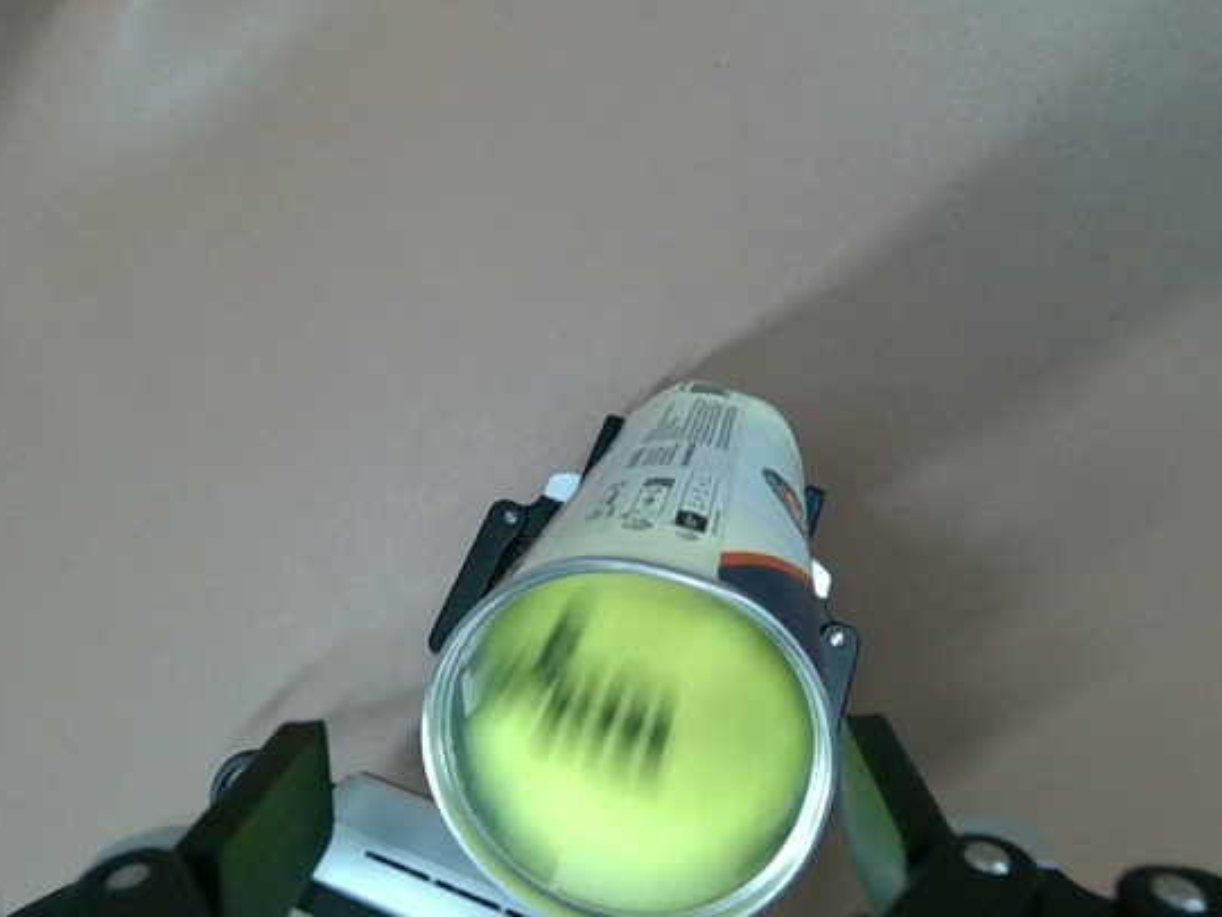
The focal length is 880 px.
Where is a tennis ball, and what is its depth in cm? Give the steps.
Location: (635, 744)
Edge pixels: (479, 701), (805, 794)
Apparent span = √((805 - 479)² + (794 - 701)²) = 339 px
Real span ≈ 6.6 cm
Depth = focal length · real span / apparent span = 880 · 6.6 / 339 = 17.1 cm
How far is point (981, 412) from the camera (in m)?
0.333
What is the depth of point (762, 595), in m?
0.158
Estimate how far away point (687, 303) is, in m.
0.349
